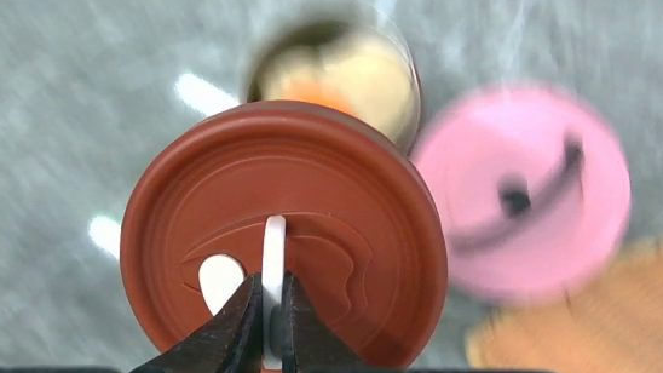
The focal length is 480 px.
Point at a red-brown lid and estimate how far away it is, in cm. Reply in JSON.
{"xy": [365, 244], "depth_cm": 15.3}
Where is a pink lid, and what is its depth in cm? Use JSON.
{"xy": [524, 168], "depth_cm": 27.6}
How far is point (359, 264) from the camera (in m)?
0.155
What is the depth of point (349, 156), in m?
0.146
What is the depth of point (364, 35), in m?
0.292
